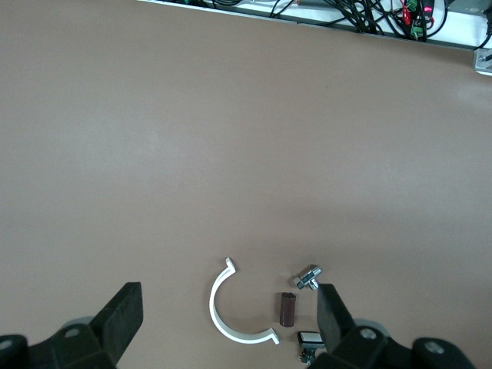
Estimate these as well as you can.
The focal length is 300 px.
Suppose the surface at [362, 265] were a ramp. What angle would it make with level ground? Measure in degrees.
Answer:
0
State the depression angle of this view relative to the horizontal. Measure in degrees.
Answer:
87
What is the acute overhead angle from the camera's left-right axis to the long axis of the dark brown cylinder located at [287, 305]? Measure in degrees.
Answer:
85
